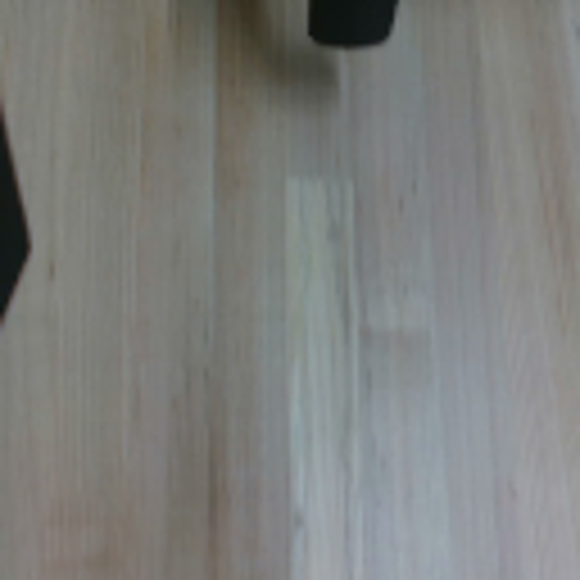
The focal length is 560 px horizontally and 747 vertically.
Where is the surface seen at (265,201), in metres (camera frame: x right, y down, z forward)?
(-0.012, -0.030, 0.253)

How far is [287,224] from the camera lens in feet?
0.827

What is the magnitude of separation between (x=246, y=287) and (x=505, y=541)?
0.435ft

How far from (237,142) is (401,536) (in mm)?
146

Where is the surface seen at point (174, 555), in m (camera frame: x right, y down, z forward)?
(-0.045, 0.078, 0.219)

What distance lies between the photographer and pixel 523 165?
26.8 centimetres

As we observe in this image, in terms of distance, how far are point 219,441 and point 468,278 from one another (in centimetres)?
12.3

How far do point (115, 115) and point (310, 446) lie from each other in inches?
5.56

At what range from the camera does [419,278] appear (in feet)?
0.826

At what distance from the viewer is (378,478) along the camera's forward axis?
0.232m

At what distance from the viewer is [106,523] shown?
220 millimetres

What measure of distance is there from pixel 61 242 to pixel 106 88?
0.191 ft

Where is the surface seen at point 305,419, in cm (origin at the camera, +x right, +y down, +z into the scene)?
(0.6, 4.1, 23.5)

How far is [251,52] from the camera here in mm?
268

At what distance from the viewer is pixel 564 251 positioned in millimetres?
261

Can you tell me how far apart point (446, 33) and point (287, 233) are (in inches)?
4.40

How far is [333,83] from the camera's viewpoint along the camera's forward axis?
0.879 feet

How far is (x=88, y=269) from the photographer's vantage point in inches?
9.47
